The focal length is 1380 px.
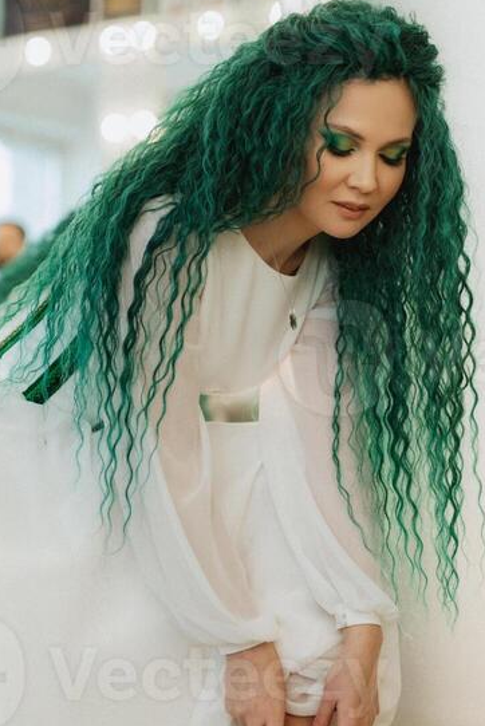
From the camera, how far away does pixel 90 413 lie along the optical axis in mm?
1575

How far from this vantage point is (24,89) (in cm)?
297

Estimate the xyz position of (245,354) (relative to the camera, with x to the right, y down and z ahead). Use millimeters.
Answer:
(4, -10, 1665)

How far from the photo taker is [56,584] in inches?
60.3

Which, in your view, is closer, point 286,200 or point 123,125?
point 286,200

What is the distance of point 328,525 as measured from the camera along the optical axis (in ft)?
5.26

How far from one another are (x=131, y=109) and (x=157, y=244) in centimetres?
143

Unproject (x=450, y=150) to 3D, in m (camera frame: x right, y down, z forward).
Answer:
(0.24, -0.25, 1.62)

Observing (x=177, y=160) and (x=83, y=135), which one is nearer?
(x=177, y=160)

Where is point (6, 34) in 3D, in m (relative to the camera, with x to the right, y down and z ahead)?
(-0.52, -0.72, 3.01)

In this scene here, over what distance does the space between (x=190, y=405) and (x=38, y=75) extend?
1.59m

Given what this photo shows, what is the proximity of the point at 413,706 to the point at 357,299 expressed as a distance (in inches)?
43.8

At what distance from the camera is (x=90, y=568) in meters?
1.54

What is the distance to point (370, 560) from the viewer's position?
163cm

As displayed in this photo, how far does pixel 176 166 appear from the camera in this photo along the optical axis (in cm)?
157

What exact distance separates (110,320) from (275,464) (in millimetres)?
278

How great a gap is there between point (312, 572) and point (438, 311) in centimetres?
35

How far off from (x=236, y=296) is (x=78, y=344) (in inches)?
7.8

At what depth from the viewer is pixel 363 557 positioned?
5.31 ft

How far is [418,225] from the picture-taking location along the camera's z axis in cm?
165

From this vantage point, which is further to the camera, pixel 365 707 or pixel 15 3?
pixel 15 3
